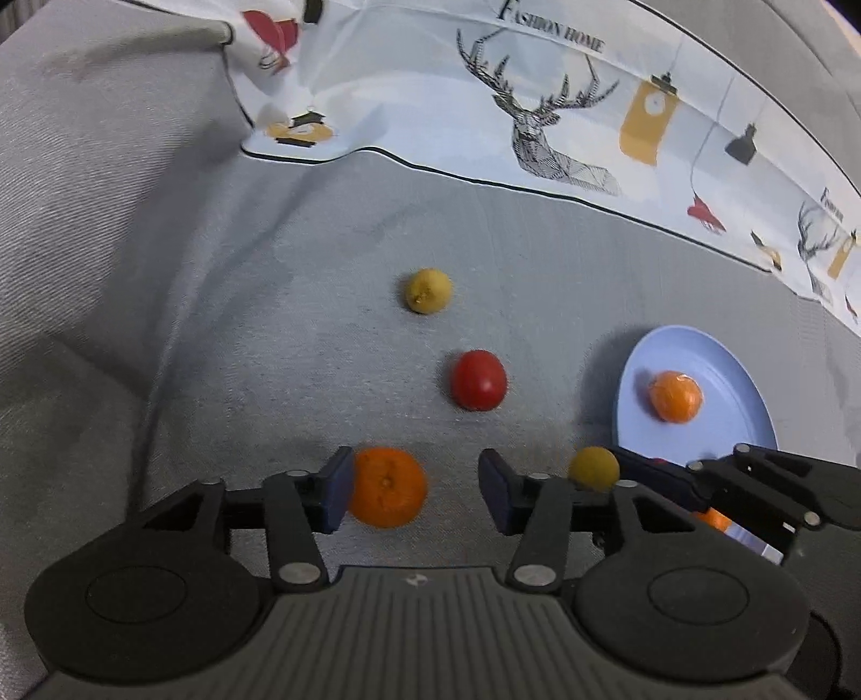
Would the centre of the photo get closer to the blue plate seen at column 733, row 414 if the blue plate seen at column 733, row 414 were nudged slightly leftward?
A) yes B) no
A
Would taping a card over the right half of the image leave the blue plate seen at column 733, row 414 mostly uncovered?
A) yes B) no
B
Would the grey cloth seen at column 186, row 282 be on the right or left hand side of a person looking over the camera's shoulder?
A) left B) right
A
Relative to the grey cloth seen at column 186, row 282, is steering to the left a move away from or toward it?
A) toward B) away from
A
